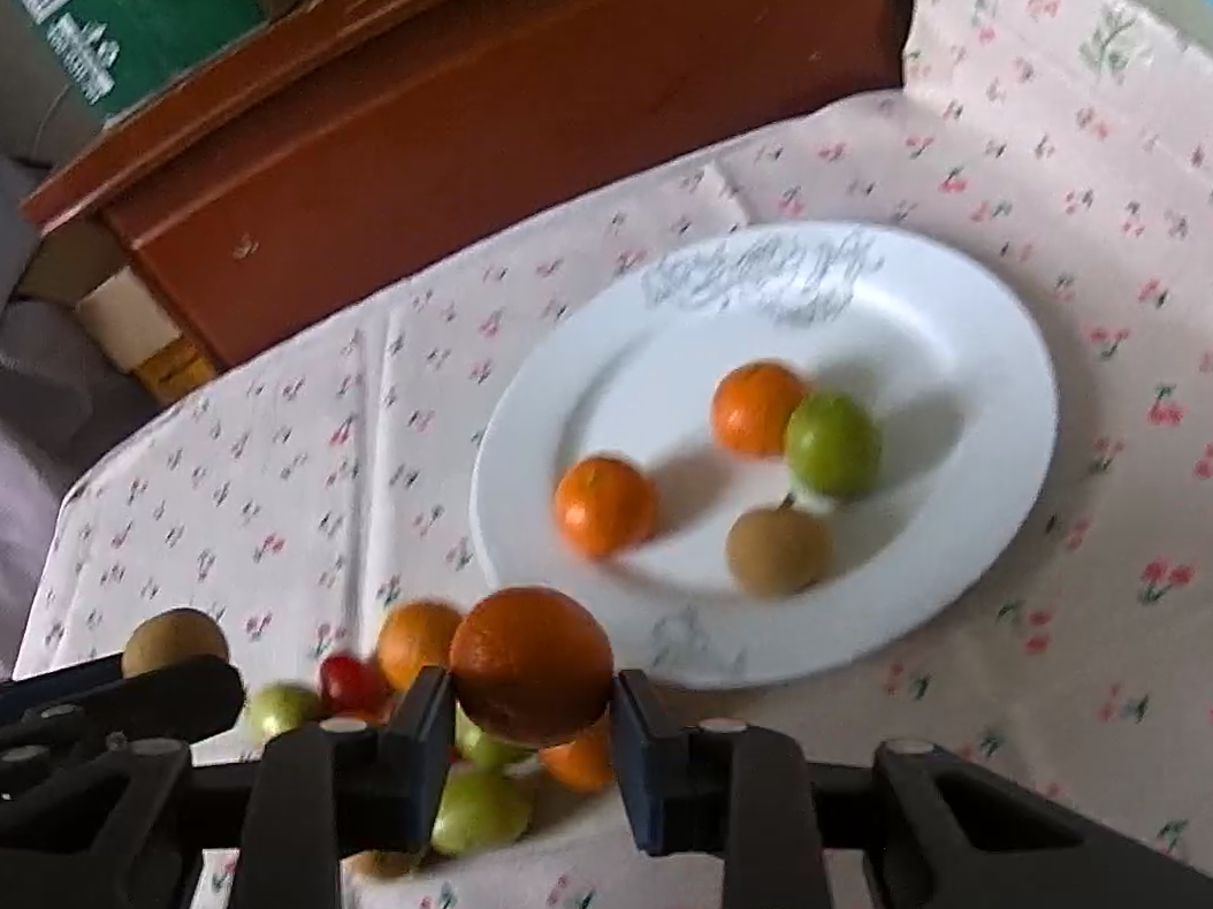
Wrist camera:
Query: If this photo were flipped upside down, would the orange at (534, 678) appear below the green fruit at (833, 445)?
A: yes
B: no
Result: B
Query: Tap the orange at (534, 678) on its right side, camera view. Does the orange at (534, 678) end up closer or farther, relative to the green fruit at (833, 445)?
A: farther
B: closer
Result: A
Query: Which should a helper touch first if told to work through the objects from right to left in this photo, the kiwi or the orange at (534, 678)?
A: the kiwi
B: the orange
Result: A
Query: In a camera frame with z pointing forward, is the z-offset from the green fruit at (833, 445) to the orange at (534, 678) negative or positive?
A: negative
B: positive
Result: A
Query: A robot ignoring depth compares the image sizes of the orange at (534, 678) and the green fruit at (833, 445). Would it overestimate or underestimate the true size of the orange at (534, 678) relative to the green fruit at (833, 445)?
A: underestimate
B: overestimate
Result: B
